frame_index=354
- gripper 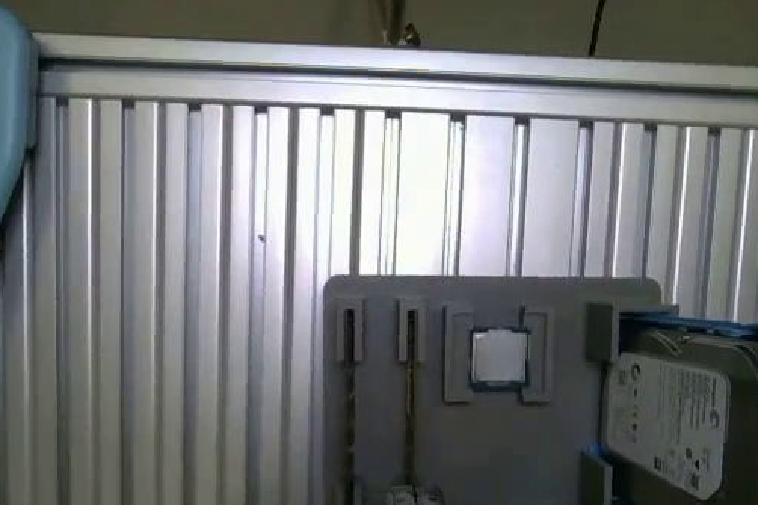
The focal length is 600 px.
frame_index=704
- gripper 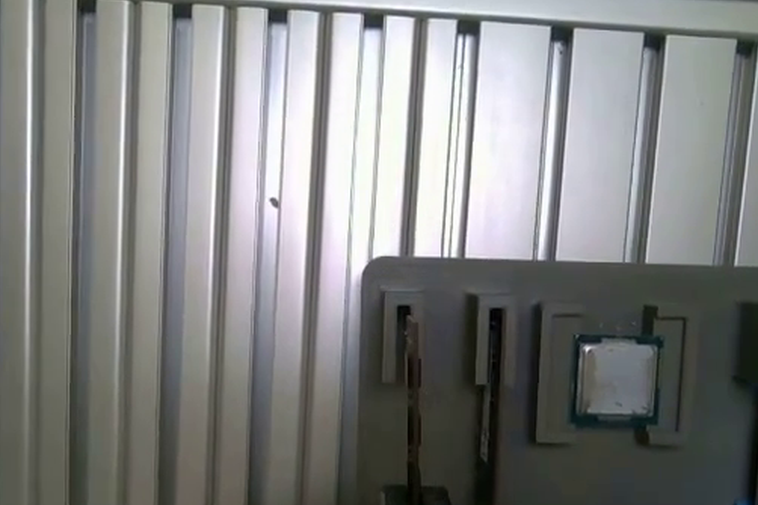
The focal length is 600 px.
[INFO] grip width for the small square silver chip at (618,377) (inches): 1.4
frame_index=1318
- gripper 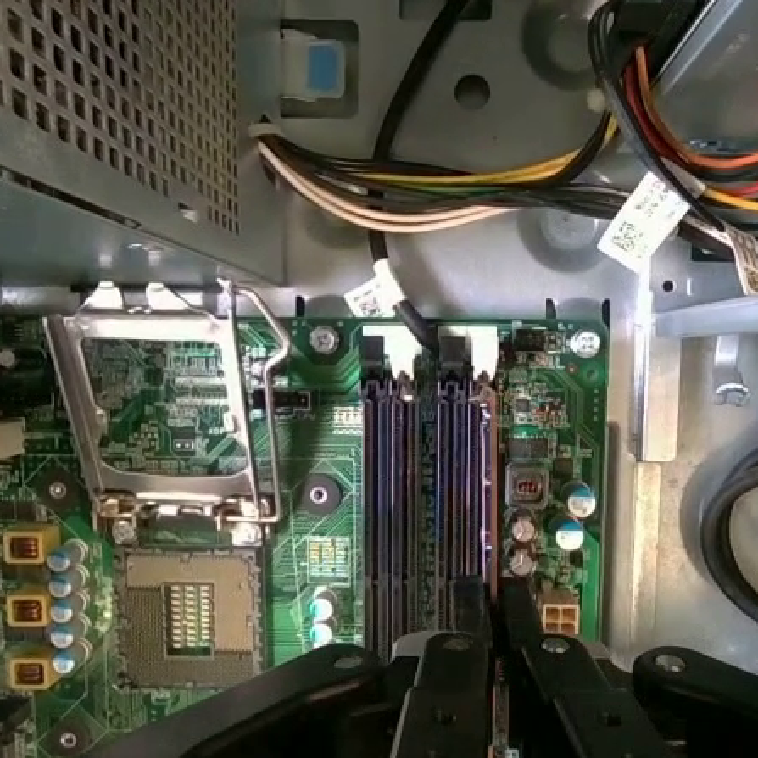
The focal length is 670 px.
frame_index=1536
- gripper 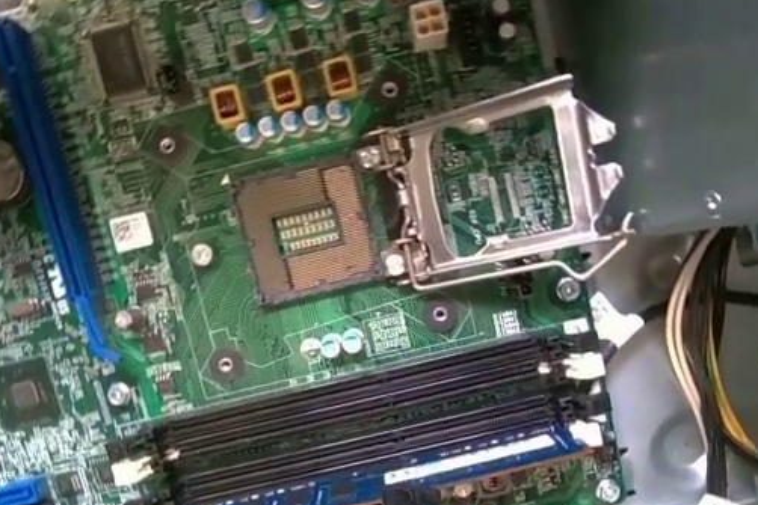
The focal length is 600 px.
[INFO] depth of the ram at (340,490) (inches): 7.5
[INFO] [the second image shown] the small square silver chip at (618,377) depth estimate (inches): 9.5
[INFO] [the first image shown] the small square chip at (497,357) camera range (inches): 13.9
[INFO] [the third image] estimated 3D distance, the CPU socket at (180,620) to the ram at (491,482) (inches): 3.9
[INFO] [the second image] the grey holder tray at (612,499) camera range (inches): 10.1
